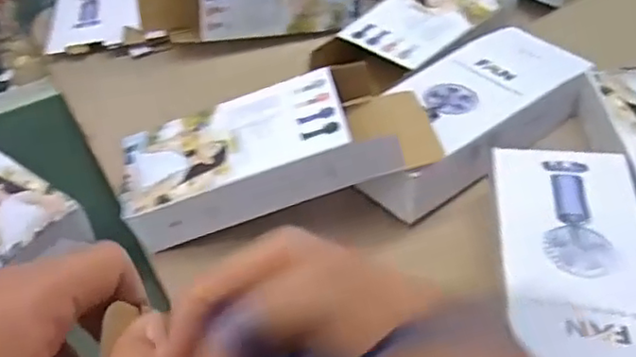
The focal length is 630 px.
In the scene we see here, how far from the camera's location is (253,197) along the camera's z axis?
0.503 meters

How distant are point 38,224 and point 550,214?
0.399m

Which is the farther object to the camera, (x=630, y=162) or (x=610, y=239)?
(x=630, y=162)

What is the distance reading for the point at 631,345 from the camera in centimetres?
42.0

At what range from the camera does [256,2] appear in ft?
2.282

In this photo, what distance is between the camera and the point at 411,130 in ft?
1.770

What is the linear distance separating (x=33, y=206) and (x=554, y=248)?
15.85 inches

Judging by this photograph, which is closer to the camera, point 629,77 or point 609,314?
point 609,314

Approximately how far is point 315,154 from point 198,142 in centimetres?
10.4

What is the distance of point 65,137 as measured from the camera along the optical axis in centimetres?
67.9

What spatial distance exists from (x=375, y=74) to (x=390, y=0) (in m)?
0.114

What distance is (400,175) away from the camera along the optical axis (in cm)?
52.9

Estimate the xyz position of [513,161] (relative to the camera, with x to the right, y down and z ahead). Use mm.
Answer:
(151, -14, 531)

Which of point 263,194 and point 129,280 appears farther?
point 263,194

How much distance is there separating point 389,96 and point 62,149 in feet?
1.190

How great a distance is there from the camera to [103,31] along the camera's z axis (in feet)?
2.421

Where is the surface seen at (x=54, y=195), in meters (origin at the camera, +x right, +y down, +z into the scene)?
(-0.231, 0.014, 0.525)

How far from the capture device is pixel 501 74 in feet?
2.020

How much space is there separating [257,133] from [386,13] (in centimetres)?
26.0

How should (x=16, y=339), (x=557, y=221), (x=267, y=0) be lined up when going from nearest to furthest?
(x=16, y=339)
(x=557, y=221)
(x=267, y=0)

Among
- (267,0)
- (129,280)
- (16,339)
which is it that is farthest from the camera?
(267,0)

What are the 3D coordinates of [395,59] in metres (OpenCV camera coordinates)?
(0.073, -0.116, 0.643)

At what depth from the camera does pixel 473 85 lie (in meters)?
0.605
